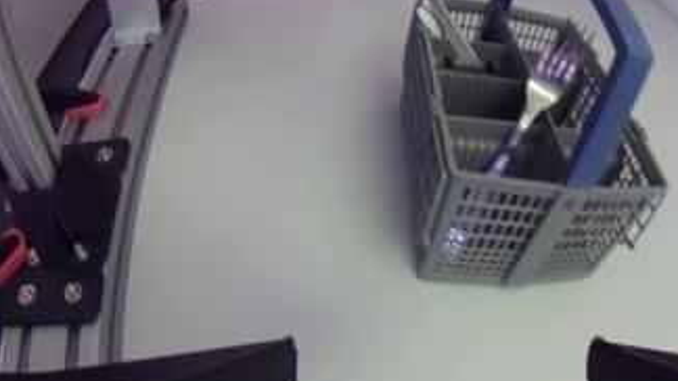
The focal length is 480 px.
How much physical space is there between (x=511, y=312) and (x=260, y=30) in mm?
431

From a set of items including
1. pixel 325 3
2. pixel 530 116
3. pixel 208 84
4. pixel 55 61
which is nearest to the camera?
pixel 530 116

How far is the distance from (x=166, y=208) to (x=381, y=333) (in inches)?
7.89

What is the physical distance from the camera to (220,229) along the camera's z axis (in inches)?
14.30

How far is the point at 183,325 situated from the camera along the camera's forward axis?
0.31m

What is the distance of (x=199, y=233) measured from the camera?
35.9 cm

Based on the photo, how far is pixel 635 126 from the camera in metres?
0.29

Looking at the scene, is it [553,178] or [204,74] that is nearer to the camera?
[553,178]

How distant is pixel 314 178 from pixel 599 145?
23.7 cm

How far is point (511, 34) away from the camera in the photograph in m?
0.35

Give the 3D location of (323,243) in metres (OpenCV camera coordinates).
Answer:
(-0.012, 0.040, 0.357)

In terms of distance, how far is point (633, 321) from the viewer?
0.31 m

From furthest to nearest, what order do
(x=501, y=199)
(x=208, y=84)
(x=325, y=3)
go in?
(x=325, y=3), (x=208, y=84), (x=501, y=199)

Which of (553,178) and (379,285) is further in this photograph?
(379,285)

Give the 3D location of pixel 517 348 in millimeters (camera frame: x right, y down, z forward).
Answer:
(122, 110, 301)

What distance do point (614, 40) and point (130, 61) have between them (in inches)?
16.91

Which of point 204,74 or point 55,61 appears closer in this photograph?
point 204,74

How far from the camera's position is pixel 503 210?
0.866 ft

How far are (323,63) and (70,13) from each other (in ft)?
6.63

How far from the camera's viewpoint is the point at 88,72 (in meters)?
0.44

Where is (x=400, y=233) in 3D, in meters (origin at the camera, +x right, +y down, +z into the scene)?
(0.047, 0.033, 0.364)

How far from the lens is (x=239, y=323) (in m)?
0.31

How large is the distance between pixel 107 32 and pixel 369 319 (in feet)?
1.41
